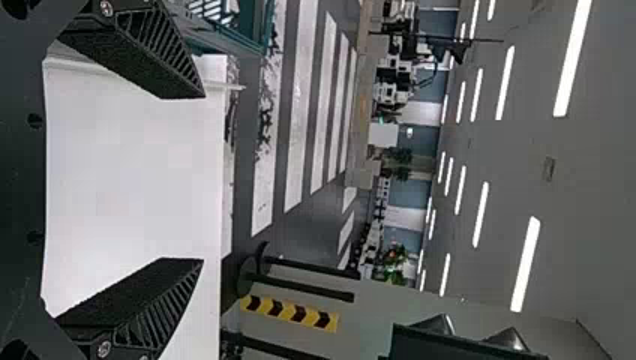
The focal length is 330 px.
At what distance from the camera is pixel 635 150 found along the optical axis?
233.0 centimetres

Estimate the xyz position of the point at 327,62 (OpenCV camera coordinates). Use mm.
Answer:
(123, -1495, 4174)

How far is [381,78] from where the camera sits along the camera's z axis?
888.6cm

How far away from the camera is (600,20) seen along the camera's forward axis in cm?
299.6

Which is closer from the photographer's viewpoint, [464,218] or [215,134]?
[215,134]

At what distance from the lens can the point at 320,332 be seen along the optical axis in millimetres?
2443

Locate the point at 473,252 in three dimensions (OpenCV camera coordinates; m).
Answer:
(2.967, 1.424, 6.198)

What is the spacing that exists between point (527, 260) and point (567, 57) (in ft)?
7.500

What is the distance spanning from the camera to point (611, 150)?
258.9 centimetres

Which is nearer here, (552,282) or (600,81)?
(600,81)

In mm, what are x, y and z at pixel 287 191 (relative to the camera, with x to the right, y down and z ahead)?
(-319, 132, 3369)

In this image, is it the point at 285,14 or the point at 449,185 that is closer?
the point at 285,14

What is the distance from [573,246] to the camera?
2.911 m

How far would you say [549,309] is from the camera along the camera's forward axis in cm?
315.0

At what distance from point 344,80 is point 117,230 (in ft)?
16.930

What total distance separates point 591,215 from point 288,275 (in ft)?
8.865

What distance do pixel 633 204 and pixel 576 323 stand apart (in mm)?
1097

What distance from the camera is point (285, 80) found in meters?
2.896

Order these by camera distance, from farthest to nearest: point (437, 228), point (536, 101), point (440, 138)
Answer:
point (440, 138), point (437, 228), point (536, 101)

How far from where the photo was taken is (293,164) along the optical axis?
3425 millimetres

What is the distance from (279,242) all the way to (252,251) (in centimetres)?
65.5

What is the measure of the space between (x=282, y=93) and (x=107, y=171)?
2.574 m

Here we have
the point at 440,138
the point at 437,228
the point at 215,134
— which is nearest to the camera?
the point at 215,134
